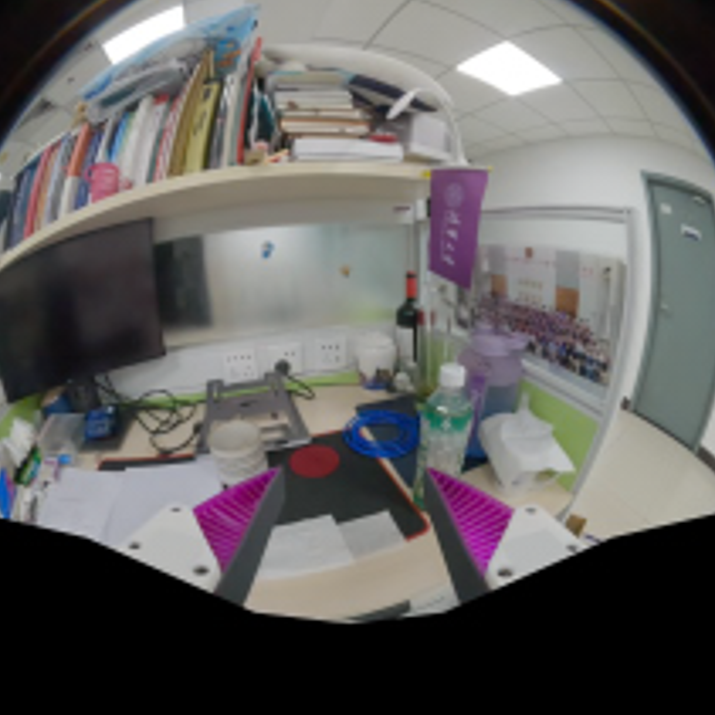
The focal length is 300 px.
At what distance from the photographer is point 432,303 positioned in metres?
0.58

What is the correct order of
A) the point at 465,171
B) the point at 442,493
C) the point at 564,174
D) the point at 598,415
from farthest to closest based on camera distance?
the point at 564,174 > the point at 465,171 > the point at 598,415 > the point at 442,493

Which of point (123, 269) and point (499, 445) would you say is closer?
point (499, 445)

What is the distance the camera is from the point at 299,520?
0.36 metres

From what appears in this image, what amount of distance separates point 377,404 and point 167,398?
53.4 centimetres

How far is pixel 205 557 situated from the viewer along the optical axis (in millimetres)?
65

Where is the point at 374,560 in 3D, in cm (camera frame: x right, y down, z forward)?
(2.2, 24.8, 29.9)

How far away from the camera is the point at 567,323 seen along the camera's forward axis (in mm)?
343

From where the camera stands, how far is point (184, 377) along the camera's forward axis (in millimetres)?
648

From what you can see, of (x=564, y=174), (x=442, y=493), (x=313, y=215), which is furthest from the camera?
(x=564, y=174)

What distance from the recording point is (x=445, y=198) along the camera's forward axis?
43.3 centimetres

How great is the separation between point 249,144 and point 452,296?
510mm

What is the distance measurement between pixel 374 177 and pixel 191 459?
605mm

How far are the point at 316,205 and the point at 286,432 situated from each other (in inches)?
20.18

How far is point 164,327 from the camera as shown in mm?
618

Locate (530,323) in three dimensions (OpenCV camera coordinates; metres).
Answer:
(0.280, -0.054, 0.420)

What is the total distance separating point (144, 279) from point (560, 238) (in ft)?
2.54

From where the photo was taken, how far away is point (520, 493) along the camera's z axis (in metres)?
0.35

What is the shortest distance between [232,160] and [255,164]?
51mm

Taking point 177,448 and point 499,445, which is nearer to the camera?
point 499,445

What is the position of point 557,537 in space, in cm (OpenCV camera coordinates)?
(6.8, 6.1, 6.7)

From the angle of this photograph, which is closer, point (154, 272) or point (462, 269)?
point (462, 269)

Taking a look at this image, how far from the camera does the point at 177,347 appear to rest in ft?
2.10
